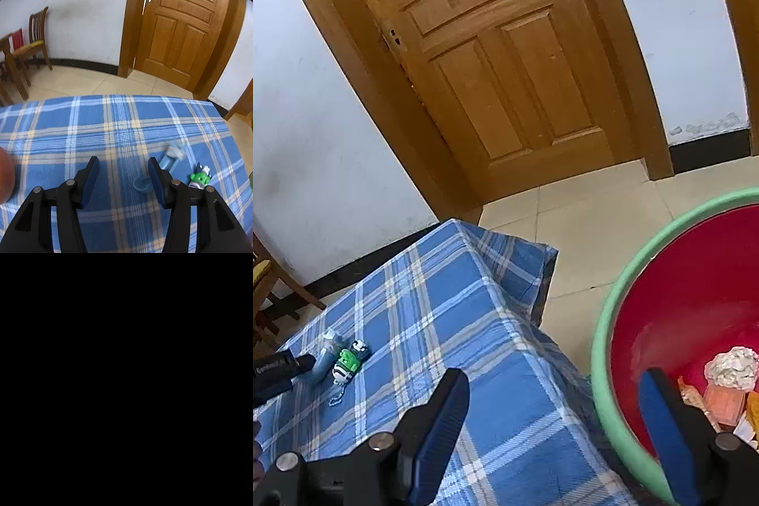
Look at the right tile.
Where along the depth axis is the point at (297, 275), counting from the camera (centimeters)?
183.4 centimeters.

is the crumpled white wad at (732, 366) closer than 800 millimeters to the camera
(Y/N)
Y.

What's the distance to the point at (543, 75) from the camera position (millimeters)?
1257 millimeters.

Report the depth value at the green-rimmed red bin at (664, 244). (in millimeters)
260 millimeters.

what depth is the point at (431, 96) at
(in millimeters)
1378 millimeters.

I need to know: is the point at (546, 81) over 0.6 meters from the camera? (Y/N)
Y.

